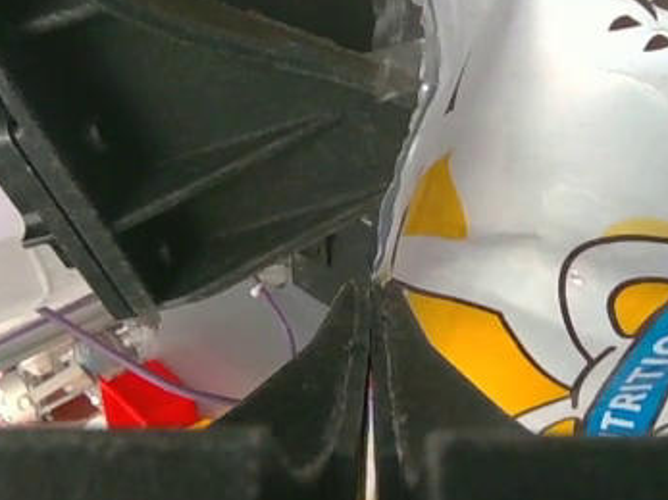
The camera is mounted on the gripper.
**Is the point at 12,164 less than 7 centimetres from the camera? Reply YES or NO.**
NO

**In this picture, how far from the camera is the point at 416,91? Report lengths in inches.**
Maybe 5.6 inches.

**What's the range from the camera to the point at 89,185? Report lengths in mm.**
Looks like 140 millimetres.

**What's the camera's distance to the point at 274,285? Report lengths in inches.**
I'd estimate 29.2 inches.

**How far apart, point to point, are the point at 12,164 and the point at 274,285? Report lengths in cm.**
60.6 centimetres or so.

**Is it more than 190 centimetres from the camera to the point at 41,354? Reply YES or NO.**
NO

